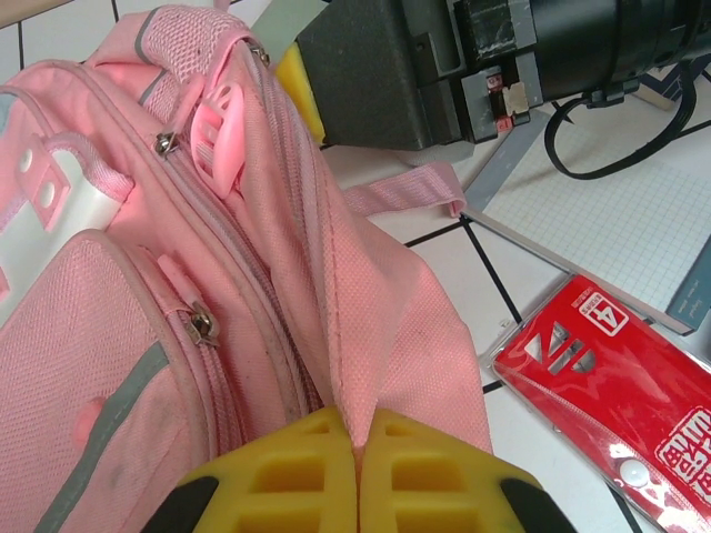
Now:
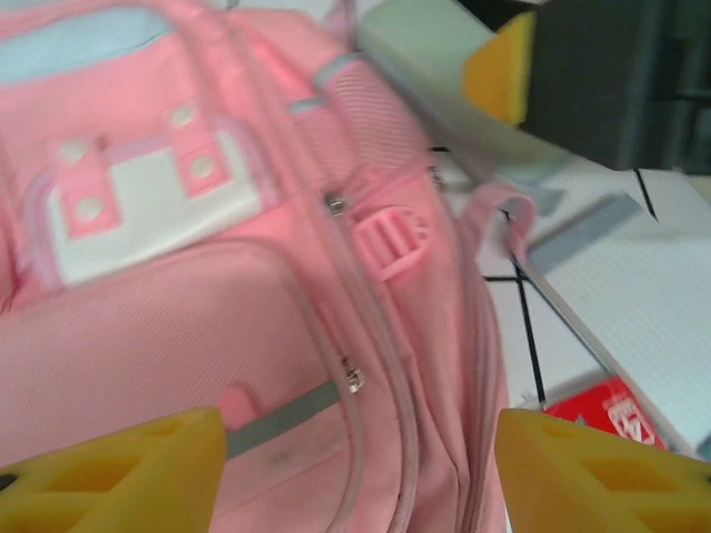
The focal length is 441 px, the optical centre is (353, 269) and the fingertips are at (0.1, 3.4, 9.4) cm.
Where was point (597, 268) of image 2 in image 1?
[527, 186]
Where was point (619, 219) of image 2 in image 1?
[530, 139]
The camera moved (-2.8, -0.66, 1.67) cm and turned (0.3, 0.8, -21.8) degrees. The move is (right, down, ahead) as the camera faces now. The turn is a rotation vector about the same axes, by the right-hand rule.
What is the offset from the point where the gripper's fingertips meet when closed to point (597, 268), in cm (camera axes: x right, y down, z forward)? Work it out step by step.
In image 1: (527, 186)
Lens distortion: small
With the camera's turn undone = (527, 186) rotated by (-0.3, -0.8, 21.8) degrees = (538, 258)
Disparity in x = 538 − 597 = -59 px
Pixels from centre = 538 − 353 = 185 px
Depth = (focal length × move right − pixels from centre × move ahead) ÷ disparity = (441 × (-2.8) − 185 × 1.67) ÷ (-59) = (-1234.8 − 308.95) ÷ (-59) = -1543.75 ÷ (-59) = 26.2 cm
Right of the camera ≈ 14.7 cm
Down from the camera ≈ -0.1 cm
From the fingertips = (right, down, depth) − fingertips = (14.7, -0.1, 26.2) − (0.1, 3.4, 9.4) = (14.6, -3.5, 16.8) cm
If I closed now, would that point be between the fingertips? no
